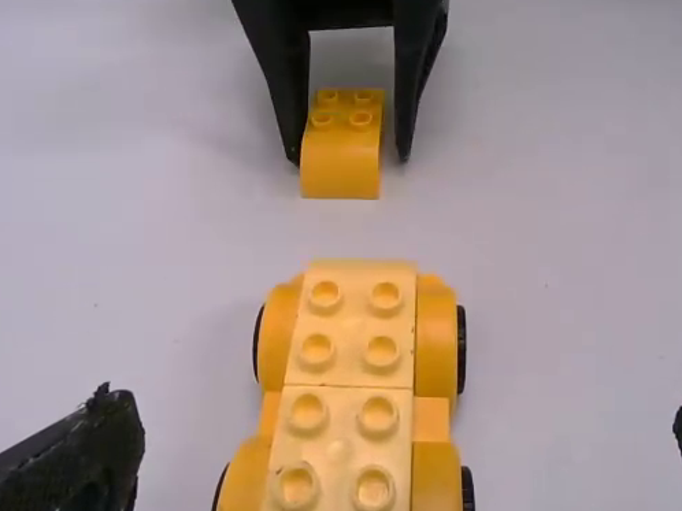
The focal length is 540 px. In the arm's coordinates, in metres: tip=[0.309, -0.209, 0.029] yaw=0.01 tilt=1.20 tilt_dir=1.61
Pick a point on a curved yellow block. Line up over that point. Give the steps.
Curved yellow block: at (243, 485)
Going straight down, the gripper lands at: (410, 475)
Gap right in the picture ≈ -0.038 m
Gap up in the picture ≈ 0.000 m
Picture right, in the arm's axes = (cos(yaw), sin(yaw)) = (cos(0.01), sin(0.01)) = (1.000, 0.010)
Picture up, in the arm's axes = (-sin(yaw), cos(yaw)) = (-0.010, 1.000)
Move = gap right × picture right + gap up × picture up = -0.038 × (1.000, 0.010) + 0.000 × (-0.010, 1.000) = (-0.038, 0.000) m
Goal = tip + move = (0.309, -0.209) + (-0.038, 0.000) = (0.271, -0.209) m
Length of the move = √((-0.038)² + 0.000²) = 0.038 m
Lined up already (within 0.02 m)? 0.038 ≥ 0.02, so no
